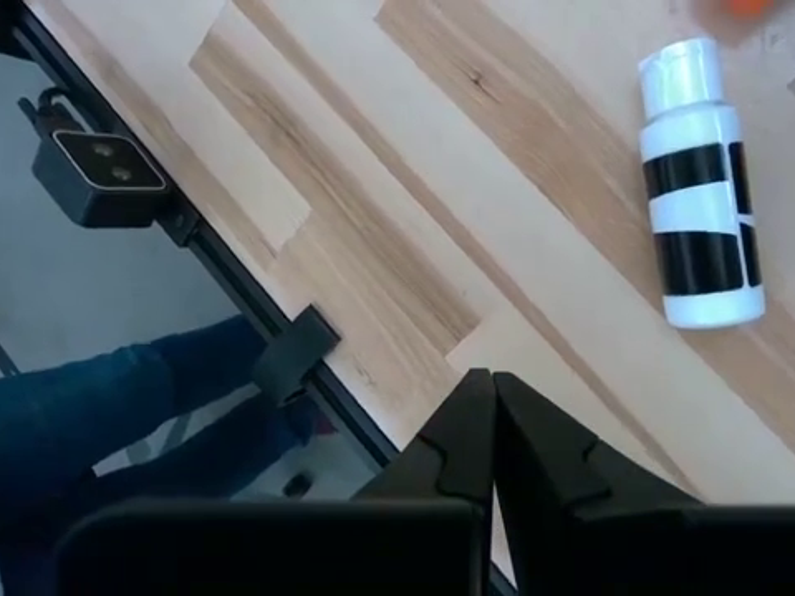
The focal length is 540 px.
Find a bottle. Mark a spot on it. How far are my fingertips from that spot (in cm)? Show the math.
Where the fingertips would meet: at (495, 392), depth ~ 10.9 cm
Bottle: at (691, 134), depth ~ 18.1 cm
Forward = object depth - fingertip depth = 18.1 - 10.9 = 7.2 cm
Right of the fingertips ~ 7.4 cm
Down from the fingertips ~ -7.5 cm
Distance = sqrt(forward**2 + right**2 + down**2) = sqrt(7.2**2 + 7.4**2 + (-7.5)**2) = 12.8 cm
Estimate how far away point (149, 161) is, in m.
0.300
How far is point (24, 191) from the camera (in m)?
1.571
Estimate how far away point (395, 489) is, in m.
0.061
